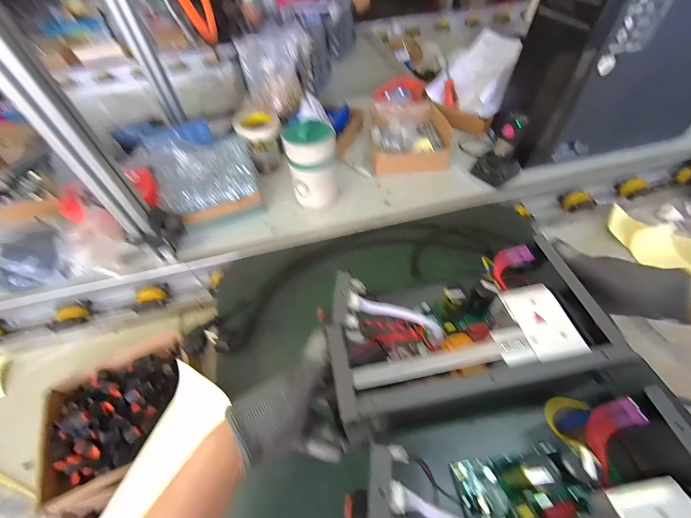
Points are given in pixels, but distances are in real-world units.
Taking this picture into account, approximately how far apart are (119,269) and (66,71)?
1.306 meters

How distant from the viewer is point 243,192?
2.035ft

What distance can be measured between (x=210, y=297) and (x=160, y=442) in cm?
24.8

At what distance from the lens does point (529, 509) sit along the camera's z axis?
0.893 feet

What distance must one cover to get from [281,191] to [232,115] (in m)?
0.450

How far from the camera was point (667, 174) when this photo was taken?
2.504ft

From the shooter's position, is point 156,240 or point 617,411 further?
point 156,240

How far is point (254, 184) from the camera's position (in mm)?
631

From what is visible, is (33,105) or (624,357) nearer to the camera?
(624,357)

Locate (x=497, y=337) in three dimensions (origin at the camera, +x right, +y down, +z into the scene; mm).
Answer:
(155, 80, 316)

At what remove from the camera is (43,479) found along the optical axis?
0.413m

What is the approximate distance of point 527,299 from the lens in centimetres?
33.5

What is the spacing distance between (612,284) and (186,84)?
1.620 meters

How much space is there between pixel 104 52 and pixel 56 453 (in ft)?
5.383

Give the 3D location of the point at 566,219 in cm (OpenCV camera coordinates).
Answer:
(50.4, -9.1, 70.4)

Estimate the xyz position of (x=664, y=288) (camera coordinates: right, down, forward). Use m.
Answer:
(0.332, 0.031, 0.321)

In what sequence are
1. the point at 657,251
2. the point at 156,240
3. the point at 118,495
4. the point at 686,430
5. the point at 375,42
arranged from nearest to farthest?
the point at 686,430, the point at 118,495, the point at 156,240, the point at 657,251, the point at 375,42

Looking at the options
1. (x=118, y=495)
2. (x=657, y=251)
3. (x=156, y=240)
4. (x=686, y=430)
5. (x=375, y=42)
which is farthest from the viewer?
(x=375, y=42)

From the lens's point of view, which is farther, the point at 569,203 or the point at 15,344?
the point at 569,203

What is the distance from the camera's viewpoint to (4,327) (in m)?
0.579

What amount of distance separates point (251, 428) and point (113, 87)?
5.426 feet

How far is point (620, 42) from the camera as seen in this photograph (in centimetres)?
52.9

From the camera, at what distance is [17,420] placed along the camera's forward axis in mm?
520
